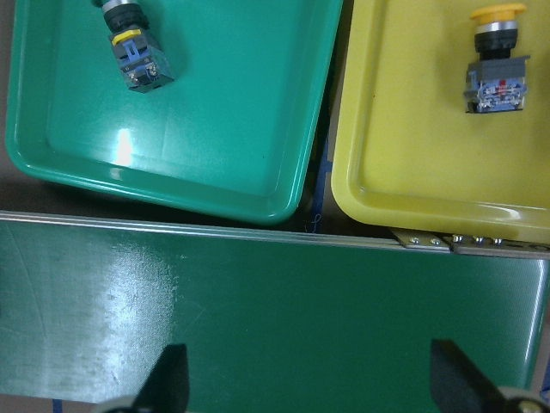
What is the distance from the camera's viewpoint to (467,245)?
0.29m

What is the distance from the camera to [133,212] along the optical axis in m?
0.36

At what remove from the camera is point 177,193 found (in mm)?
338

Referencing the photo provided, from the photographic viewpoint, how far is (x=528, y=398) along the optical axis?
0.10 m

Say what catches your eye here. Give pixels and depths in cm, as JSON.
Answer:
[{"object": "yellow tray", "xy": [387, 188], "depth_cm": 34.6}, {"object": "teal tray", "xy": [258, 185], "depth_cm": 35.2}, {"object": "yellow button", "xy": [497, 74], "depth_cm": 30.1}]

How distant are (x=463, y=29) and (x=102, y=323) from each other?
0.37m

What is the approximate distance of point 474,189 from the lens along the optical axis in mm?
344

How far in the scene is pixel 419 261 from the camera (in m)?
0.29

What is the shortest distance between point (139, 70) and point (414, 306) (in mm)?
273

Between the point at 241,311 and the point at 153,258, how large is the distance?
0.252 feet

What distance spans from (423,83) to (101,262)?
0.29 meters

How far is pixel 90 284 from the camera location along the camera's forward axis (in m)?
0.30

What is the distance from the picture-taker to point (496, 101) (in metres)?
0.30

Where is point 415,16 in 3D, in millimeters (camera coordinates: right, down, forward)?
(111, -153, 321)

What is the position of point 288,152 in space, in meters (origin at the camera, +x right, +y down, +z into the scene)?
(0.010, -0.045, 0.337)

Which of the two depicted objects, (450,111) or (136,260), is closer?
(136,260)

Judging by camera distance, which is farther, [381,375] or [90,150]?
[90,150]

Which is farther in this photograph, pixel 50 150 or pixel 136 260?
pixel 50 150
